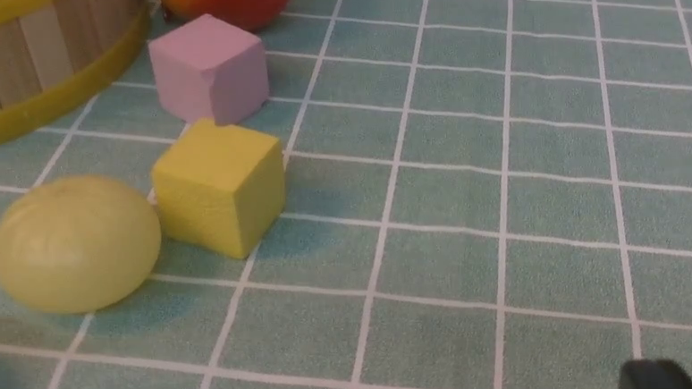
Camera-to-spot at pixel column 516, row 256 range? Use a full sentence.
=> The spot at pixel column 516, row 256 lies at roughly 12.2 in from the camera.
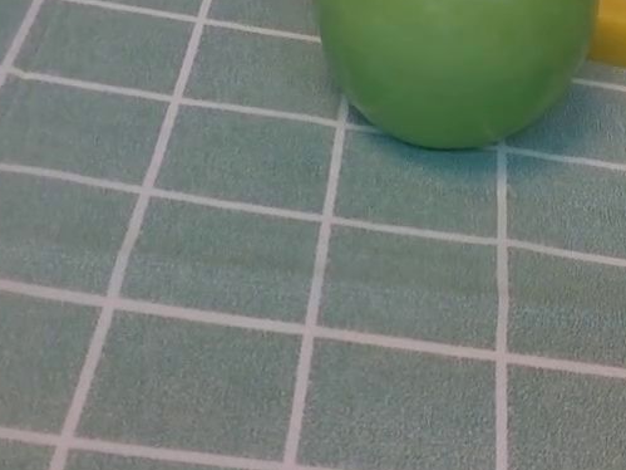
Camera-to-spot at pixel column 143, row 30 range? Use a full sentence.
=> The spot at pixel column 143, row 30 lies at roughly 14.0 in from the camera.
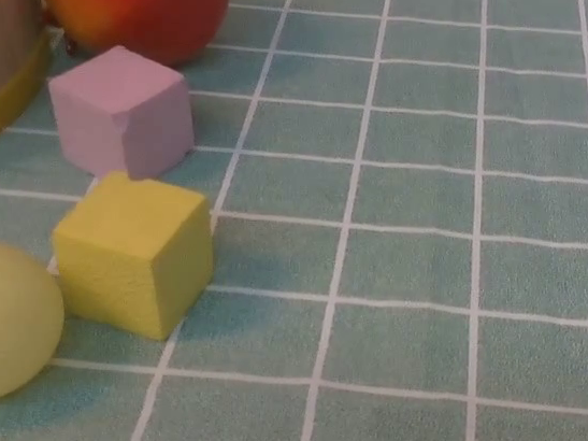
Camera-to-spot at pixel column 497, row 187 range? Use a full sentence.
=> The spot at pixel column 497, row 187 lies at roughly 14.5 in from the camera.
